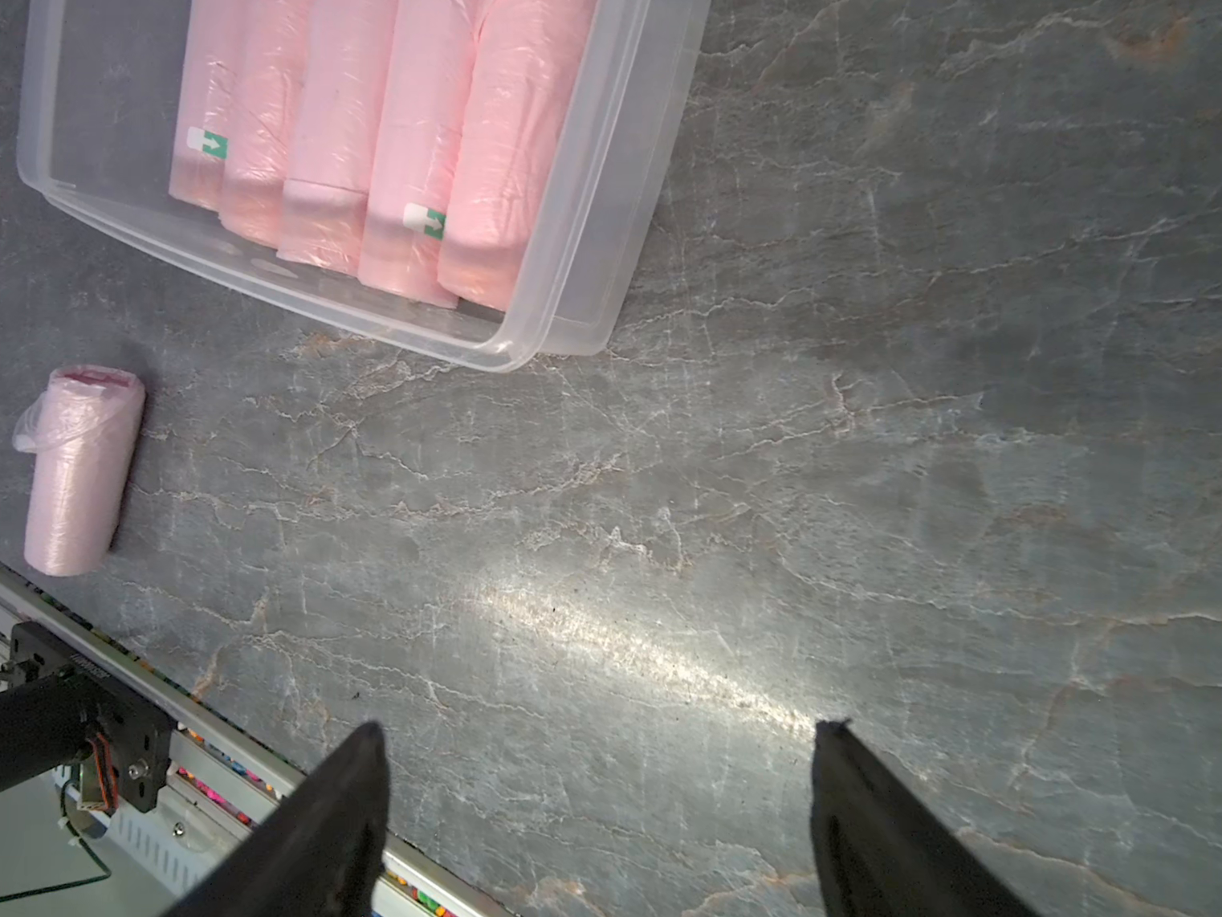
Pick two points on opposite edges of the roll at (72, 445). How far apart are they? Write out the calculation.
Physical span ~ 13.7 cm
Opposite edges: (43, 573), (92, 365)
Span in the image = sqrt((92 - 43)**2 + (573 - 365)**2) = 214 px
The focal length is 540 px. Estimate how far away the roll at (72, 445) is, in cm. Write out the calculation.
Depth = focal length * physical span / span in the image = 540 * 13.7 / 214 = 34.6 cm
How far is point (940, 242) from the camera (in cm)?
19.7
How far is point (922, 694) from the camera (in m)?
0.205
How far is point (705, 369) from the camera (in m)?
0.231
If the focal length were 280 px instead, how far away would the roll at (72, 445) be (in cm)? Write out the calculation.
Depth = focal length * physical span / span in the image = 280 * 13.7 / 214 = 17.9 cm
